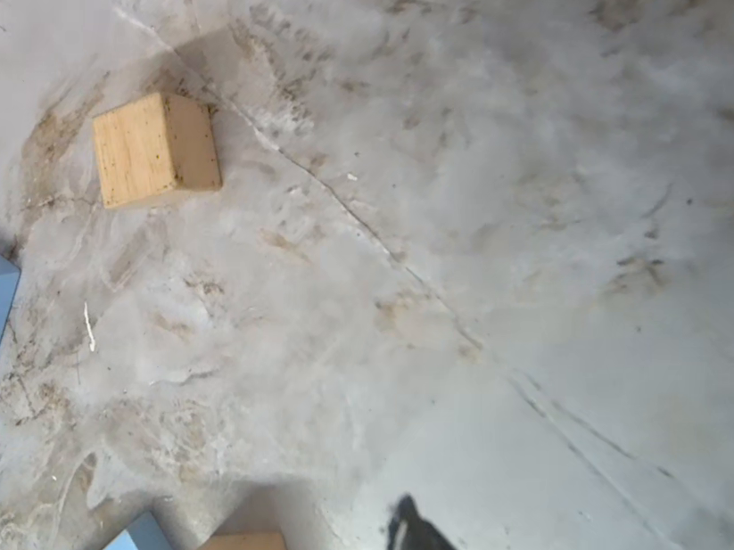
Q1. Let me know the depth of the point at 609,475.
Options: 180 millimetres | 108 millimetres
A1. 180 millimetres

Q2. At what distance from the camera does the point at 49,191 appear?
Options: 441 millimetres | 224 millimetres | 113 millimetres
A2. 224 millimetres

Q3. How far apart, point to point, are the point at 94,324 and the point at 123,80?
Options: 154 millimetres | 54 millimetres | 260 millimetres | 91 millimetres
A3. 91 millimetres

